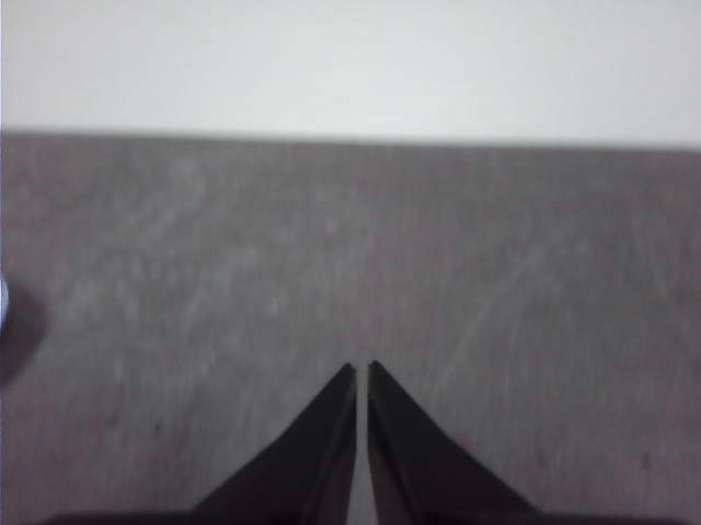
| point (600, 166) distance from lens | 60.6 centimeters |
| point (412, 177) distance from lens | 56.8 centimeters |
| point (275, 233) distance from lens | 44.8 centimeters |
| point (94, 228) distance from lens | 45.0 centimeters |
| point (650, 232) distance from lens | 46.0 centimeters |
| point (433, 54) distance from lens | 61.7 centimeters |
